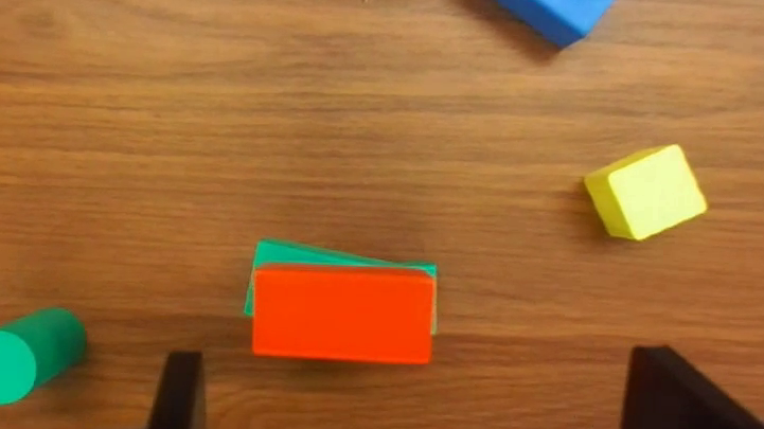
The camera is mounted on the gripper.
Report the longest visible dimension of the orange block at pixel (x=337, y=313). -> ~6.1 cm.
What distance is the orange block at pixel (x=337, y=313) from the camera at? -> ~27.0 cm.
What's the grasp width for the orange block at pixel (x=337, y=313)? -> ~3.3 cm.
